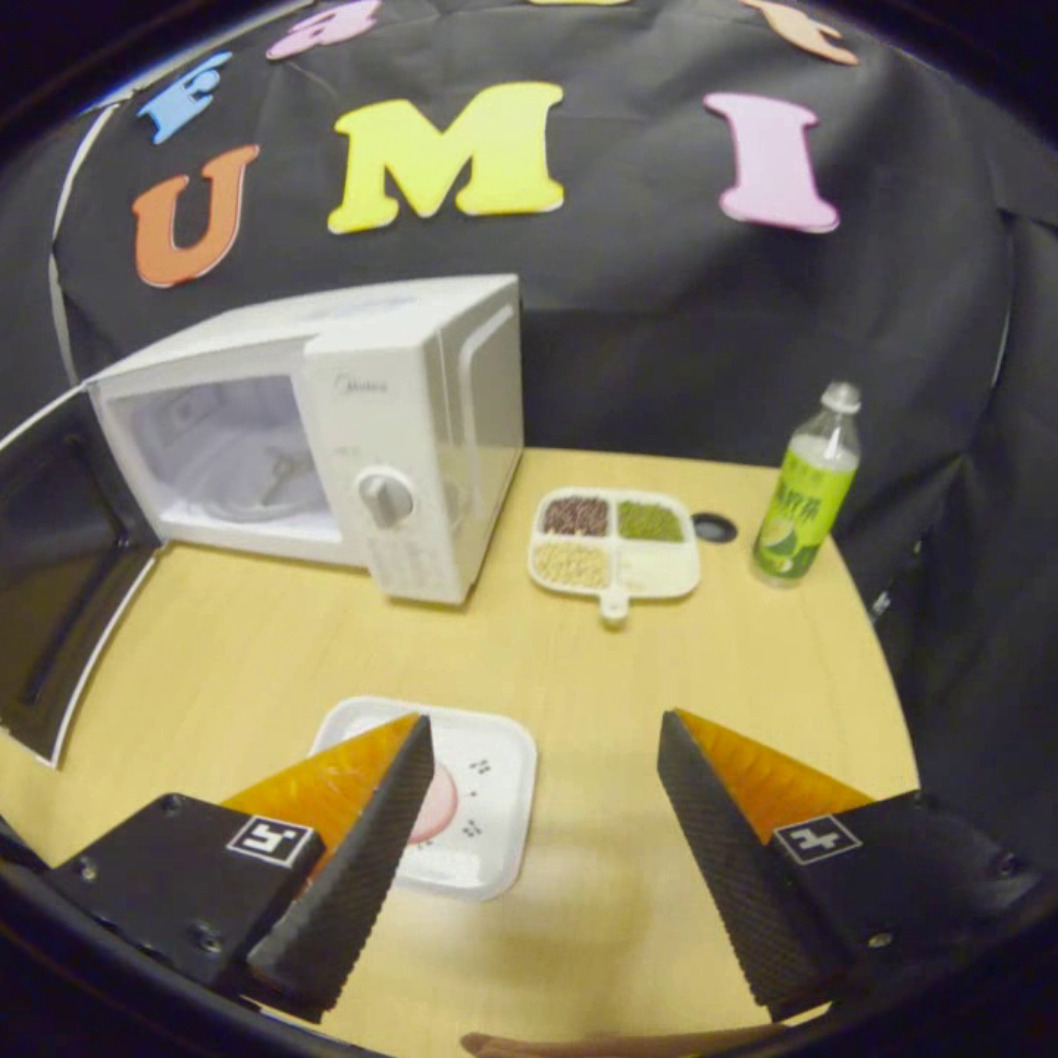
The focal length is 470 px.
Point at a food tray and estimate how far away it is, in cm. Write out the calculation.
Pixel: (620, 567)
Endpoints: (528, 550), (698, 561)
Apparent size = sqrt((698 - 528)^2 + (561 - 550)^2) = 170 px
Actual size: about 16.4 cm
Depth = focal length * actual size / apparent size = 470 * 16.4 / 170 = 45.3 cm
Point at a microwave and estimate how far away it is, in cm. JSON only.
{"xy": [307, 431], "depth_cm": 30.4}
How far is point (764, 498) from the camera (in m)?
0.536
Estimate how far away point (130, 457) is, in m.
0.374
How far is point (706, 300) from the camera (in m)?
0.532
